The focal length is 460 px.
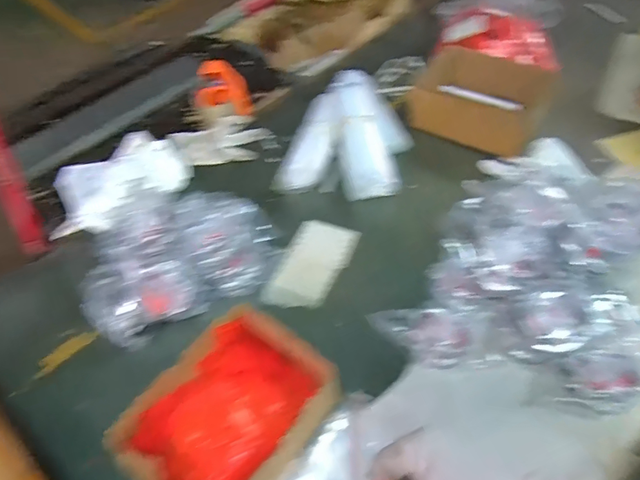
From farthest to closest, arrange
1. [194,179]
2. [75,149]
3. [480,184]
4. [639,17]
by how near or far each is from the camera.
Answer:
1. [639,17]
2. [75,149]
3. [194,179]
4. [480,184]

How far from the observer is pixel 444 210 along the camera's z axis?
2.231 feet

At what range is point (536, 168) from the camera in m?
0.687

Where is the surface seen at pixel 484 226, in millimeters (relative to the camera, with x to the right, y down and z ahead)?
(223, -18, 620)

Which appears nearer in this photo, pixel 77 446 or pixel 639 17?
pixel 77 446

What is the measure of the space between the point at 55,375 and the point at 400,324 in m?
0.476

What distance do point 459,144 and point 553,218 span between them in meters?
0.278

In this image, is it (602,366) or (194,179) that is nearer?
(602,366)

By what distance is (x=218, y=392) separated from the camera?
517mm

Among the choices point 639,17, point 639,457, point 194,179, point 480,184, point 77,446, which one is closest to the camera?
point 639,457

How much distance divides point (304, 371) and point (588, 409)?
1.044 ft

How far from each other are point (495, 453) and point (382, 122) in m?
0.530

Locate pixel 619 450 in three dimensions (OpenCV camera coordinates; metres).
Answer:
(0.313, 0.220, 0.477)

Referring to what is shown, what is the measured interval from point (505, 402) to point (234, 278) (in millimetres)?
387

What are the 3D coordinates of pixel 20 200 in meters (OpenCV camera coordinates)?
(-0.471, -0.063, 0.719)

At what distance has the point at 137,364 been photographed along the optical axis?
644 millimetres

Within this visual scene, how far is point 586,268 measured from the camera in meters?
0.543

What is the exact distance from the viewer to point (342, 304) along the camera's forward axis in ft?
2.139

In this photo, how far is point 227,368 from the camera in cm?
53.0

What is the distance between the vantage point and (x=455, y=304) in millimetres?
577

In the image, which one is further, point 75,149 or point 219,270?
point 75,149

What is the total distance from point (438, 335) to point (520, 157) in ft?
1.156

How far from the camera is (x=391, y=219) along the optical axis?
713 millimetres
